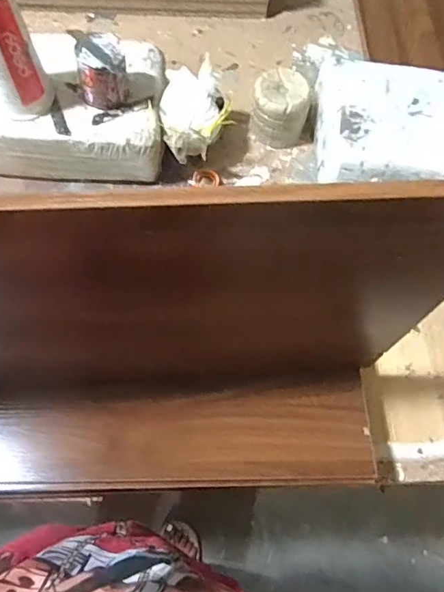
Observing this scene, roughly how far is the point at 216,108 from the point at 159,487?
53.5 centimetres

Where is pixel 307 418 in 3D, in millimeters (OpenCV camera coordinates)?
(98, 141, 530)

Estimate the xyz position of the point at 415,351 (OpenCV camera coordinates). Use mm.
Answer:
(268, 79, 652)

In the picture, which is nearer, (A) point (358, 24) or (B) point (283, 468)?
(B) point (283, 468)

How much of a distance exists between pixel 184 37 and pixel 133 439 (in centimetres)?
74.0

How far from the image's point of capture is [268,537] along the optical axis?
1.342 metres

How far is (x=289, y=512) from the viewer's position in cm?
140.7

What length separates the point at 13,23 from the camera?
0.571m

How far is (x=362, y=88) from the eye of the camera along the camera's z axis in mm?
736

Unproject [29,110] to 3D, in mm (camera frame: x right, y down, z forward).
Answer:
(-262, -249, 651)

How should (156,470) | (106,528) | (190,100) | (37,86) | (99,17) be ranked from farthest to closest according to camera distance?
(99,17), (190,100), (37,86), (156,470), (106,528)

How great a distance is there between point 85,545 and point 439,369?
20.03 inches

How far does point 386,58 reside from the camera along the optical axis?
0.904 meters

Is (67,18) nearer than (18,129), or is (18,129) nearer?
(18,129)

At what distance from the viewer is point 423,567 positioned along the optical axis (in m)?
1.292

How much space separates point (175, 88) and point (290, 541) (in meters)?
1.214

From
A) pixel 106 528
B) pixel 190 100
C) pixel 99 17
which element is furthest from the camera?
pixel 99 17

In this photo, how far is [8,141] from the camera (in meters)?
0.676

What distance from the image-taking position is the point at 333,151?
0.724 metres

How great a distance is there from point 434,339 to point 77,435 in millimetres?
493

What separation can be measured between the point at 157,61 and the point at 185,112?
0.113m

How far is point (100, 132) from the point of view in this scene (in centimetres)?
67.4

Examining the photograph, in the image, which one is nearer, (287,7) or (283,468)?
(283,468)
